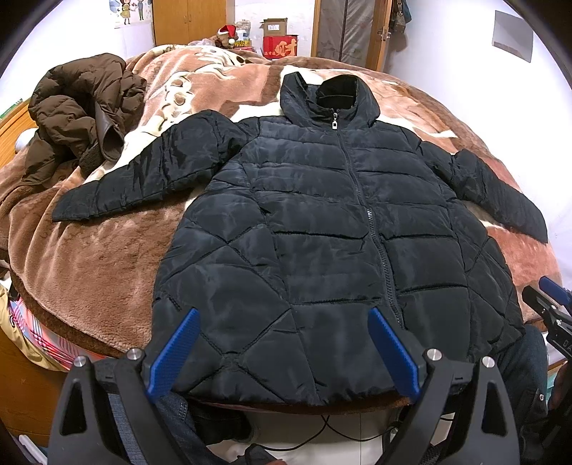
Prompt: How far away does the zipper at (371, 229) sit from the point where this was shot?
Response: 271 millimeters

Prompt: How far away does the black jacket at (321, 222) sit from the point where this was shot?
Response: 273 millimeters

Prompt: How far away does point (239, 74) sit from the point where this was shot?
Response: 581 millimeters

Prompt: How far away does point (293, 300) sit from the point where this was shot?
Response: 217 millimeters

